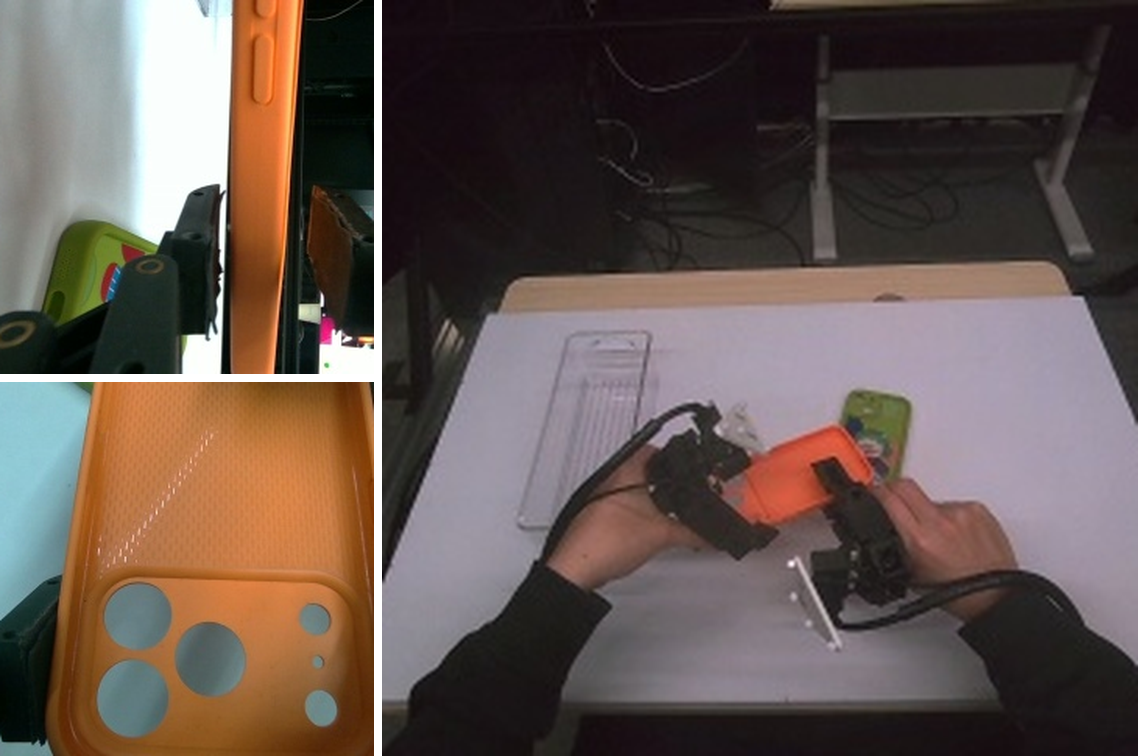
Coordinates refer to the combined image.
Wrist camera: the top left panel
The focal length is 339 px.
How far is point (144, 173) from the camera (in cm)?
20.9
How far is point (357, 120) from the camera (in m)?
1.170
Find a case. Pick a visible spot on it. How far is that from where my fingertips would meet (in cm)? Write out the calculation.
Where the fingertips would meet: at (258, 212), depth ≈ 11.2 cm
Case: at (261, 193), depth ≈ 8.1 cm
Ahead = object depth − fingertip depth = 8.1 − 11.2 = -3.1 cm
Right of the fingertips ≈ -0.2 cm
Down from the fingertips ≈ -0.7 cm
Total distance = √(ahead² + right² + down²) = √((-3.1)² + (-0.2)² + (-0.7)²) = 3.2 cm
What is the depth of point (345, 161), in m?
1.136
